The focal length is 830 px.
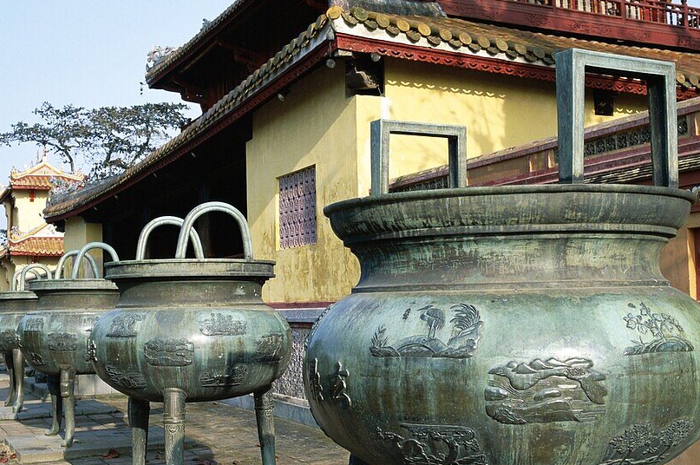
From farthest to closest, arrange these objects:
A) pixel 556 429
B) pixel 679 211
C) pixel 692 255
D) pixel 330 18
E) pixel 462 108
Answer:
pixel 462 108, pixel 330 18, pixel 692 255, pixel 679 211, pixel 556 429

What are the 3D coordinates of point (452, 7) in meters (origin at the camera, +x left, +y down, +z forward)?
(-1.10, -2.42, 9.03)

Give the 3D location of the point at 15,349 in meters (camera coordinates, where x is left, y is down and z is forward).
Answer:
(4.00, 1.39, 9.91)

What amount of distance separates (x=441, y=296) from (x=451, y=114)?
651 centimetres

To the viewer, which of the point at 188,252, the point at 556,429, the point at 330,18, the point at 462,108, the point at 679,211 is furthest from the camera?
the point at 188,252

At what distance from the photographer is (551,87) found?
919 cm

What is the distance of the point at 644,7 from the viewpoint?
409 inches

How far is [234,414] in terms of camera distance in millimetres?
10390

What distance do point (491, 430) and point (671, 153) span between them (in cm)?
104

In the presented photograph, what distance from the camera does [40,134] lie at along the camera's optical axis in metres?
41.0

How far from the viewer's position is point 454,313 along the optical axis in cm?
208

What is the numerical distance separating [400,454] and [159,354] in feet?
10.1

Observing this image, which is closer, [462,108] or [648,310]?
[648,310]

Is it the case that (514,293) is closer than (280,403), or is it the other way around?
(514,293)

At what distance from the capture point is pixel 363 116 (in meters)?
8.10

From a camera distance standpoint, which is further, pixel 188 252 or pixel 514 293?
pixel 188 252

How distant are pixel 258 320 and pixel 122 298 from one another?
2.93 ft

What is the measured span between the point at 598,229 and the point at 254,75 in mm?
7232

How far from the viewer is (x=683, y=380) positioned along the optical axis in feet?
6.84

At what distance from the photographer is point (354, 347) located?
7.25 ft

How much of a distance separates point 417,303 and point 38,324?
6.01 m

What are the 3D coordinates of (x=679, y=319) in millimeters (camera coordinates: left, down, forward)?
(-857, 227, 2165)

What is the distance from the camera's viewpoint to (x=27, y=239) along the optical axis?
31.6m
